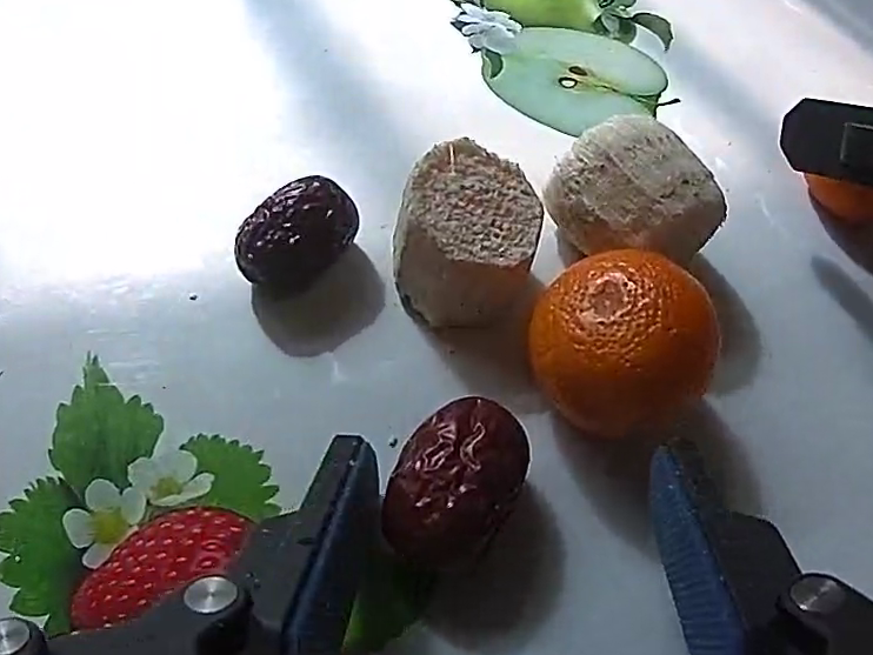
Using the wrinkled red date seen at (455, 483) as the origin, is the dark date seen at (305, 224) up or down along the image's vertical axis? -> up
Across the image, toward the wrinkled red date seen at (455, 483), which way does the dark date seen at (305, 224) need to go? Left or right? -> right
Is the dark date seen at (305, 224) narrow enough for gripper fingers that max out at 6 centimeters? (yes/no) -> Yes.
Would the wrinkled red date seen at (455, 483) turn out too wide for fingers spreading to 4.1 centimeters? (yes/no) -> No.
